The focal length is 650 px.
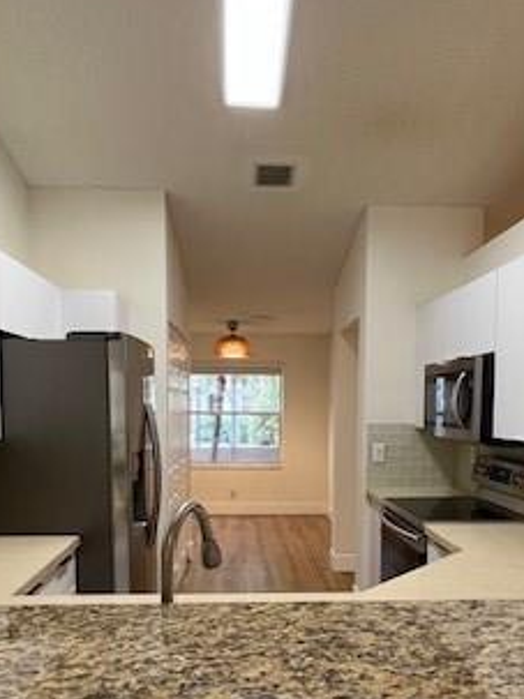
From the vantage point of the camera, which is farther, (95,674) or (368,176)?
(368,176)

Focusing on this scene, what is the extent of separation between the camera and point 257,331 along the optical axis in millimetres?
8885

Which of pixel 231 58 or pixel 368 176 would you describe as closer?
pixel 231 58

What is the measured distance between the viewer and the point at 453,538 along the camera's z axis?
266cm

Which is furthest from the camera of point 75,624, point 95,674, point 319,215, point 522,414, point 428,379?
point 319,215

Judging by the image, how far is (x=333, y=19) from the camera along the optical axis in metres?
2.70

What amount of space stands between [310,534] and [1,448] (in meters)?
5.20

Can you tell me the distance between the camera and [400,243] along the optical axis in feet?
14.7

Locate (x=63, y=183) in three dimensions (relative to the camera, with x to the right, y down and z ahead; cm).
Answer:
(-119, -95, 413)

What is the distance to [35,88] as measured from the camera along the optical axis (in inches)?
124

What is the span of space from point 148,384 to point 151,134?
129 cm

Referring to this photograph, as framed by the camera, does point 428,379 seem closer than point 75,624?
No

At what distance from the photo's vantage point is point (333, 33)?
109 inches

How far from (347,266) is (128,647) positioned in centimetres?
488

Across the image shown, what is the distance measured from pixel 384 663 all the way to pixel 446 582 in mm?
1239

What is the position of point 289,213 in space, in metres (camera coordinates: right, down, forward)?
(0.19, -0.88, 4.64)

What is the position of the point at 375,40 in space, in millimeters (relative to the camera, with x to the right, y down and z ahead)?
(452, -1192, 2807)

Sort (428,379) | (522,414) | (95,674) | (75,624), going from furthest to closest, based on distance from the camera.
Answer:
(428,379), (522,414), (75,624), (95,674)

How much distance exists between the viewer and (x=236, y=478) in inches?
345

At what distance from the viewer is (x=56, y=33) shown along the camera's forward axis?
279 cm

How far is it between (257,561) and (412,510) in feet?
9.68

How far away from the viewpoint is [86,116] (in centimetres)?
342

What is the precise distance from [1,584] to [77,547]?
0.65 m
